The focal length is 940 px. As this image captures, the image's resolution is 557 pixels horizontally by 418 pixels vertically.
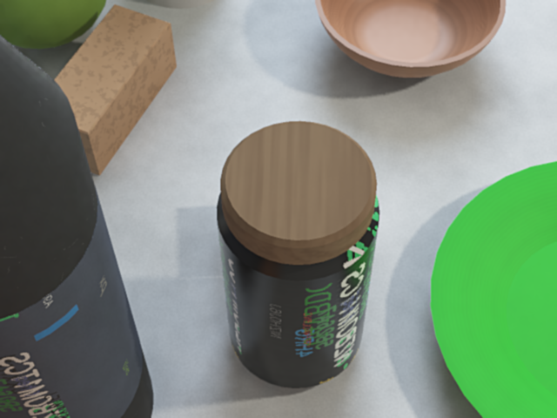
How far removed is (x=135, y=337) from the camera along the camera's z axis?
1.204 ft

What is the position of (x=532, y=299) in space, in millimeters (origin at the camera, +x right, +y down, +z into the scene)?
(119, 42, 440)

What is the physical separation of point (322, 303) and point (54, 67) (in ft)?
0.841

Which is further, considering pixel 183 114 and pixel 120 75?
pixel 183 114

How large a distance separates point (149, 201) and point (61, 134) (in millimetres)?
222

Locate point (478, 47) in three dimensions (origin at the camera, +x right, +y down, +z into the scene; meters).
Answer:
(0.105, -0.085, 0.492)

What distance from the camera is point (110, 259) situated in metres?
0.314

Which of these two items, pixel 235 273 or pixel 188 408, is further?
pixel 188 408

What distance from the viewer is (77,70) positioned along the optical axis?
0.481m

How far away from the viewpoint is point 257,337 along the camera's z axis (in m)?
0.383

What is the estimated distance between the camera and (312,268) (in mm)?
335

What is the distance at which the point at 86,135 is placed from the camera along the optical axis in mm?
460

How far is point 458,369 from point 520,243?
0.266 feet

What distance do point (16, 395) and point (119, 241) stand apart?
0.158 metres

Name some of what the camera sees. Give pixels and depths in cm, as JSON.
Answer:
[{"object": "box", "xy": [117, 79], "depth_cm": 47.7}]

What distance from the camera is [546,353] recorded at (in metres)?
0.425

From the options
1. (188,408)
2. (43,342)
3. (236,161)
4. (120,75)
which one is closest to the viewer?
(43,342)

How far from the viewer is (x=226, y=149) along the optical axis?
1.629 feet
